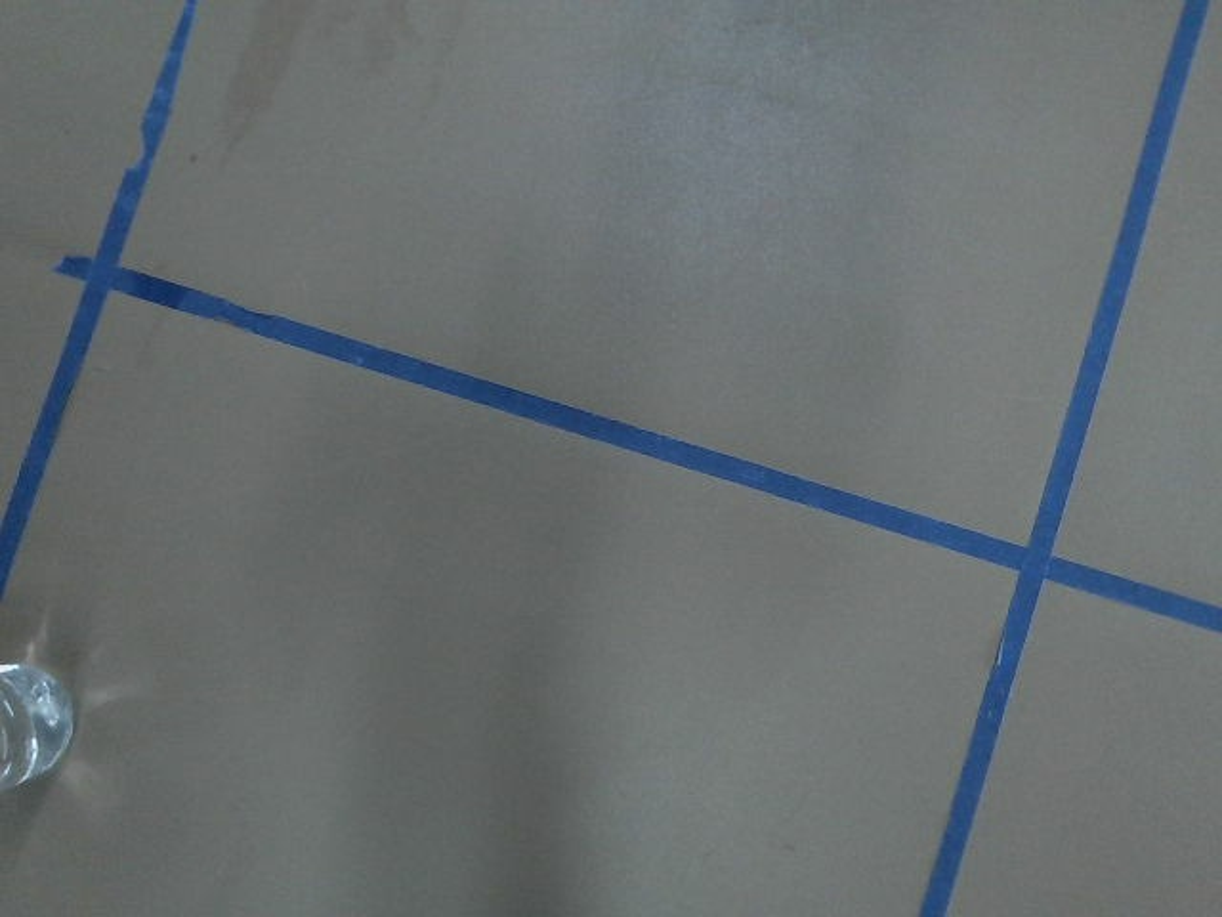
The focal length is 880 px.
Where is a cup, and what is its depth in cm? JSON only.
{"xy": [25, 726], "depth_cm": 32.4}
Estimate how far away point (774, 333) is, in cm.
36.3
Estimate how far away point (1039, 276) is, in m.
0.364
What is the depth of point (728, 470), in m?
0.360
